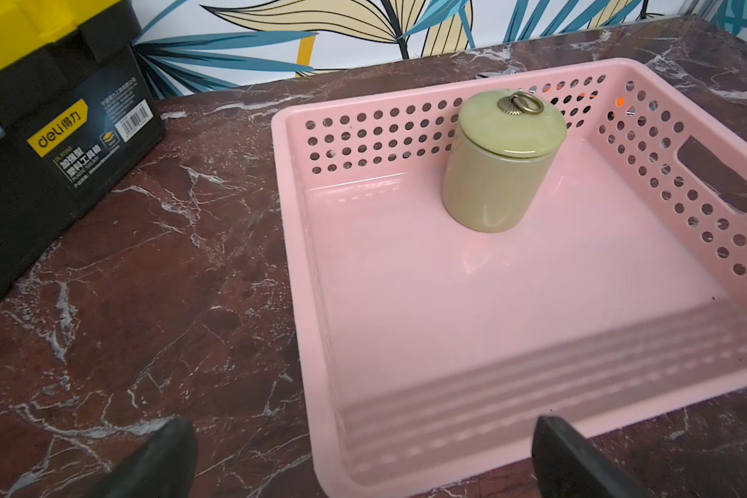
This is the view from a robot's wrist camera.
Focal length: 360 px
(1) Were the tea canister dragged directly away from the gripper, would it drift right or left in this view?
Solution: right
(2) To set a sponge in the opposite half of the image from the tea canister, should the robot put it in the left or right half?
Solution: left
